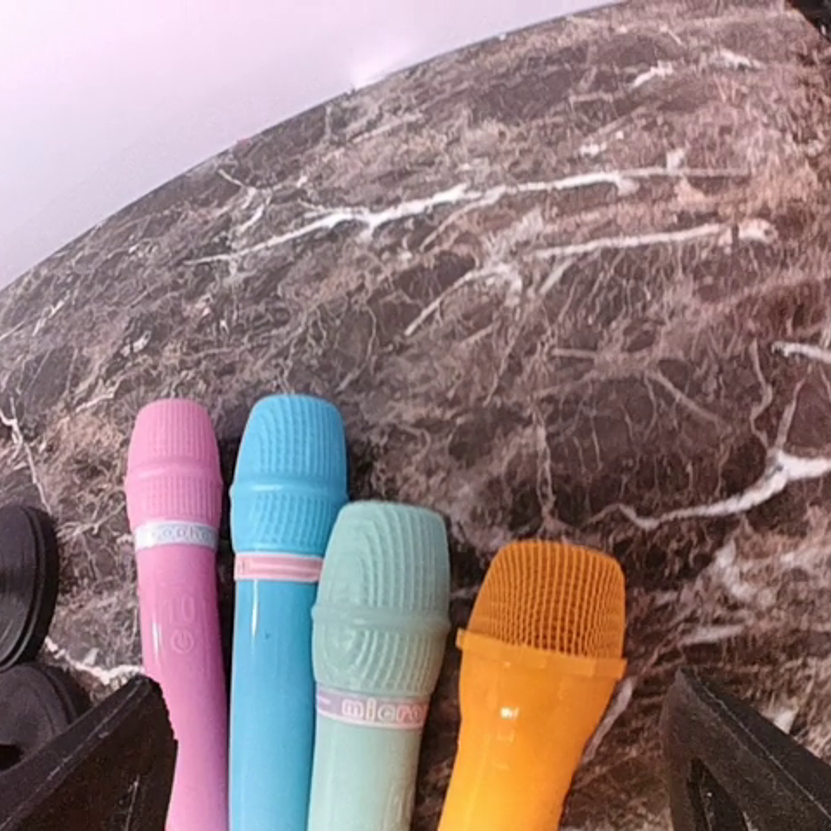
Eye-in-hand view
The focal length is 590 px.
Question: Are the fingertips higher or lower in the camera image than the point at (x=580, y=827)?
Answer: In the camera image, the fingertips appear higher than the point at (x=580, y=827).

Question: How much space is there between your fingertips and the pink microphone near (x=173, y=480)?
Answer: Around 17.4 cm, I'd say.

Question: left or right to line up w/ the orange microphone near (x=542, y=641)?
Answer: Confirmed: right.

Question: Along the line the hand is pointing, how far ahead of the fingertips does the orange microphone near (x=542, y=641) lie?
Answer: Approx. 4.2 cm.

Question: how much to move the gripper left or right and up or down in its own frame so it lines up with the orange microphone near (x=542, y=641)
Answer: It's 3.2 cm to the right and 2.6 cm down in the gripper's frame.

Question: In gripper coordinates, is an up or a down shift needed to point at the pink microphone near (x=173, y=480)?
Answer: For pointing at the pink microphone near (x=173, y=480), the required vertical shift in the gripper frame is down.

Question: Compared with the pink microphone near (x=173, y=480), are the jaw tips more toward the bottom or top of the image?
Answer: The jaw tips are closer to the bottom edge than the pink microphone near (x=173, y=480).

